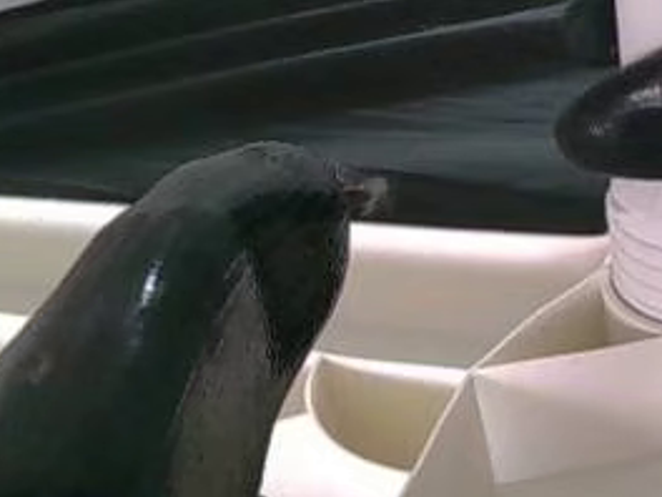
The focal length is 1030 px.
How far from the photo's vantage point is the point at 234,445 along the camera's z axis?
7.8 cm

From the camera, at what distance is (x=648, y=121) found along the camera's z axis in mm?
165

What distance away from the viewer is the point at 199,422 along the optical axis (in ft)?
0.231

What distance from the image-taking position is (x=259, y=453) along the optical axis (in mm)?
86

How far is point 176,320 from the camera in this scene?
0.070 metres

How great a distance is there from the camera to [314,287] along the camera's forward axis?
0.313 feet

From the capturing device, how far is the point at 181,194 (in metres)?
0.081

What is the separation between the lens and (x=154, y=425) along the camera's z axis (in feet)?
0.215
